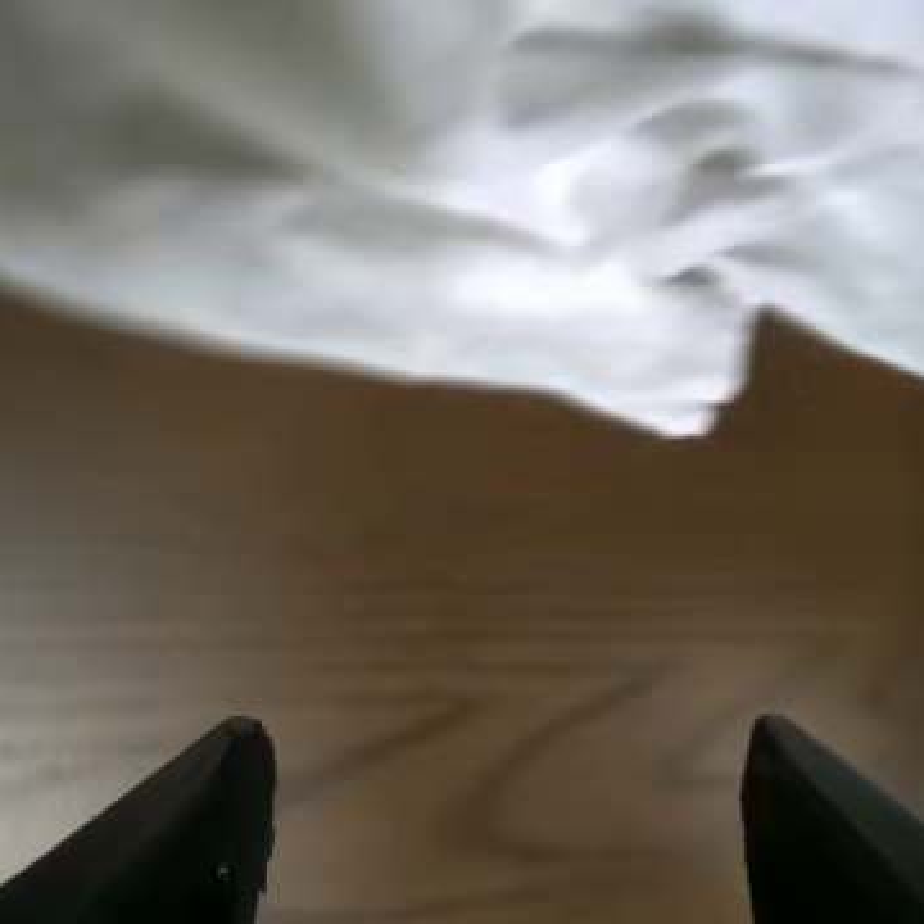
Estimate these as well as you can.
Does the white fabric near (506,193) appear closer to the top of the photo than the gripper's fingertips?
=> yes
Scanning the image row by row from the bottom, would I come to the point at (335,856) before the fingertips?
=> yes
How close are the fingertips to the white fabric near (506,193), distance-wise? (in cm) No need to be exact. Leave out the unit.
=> 18
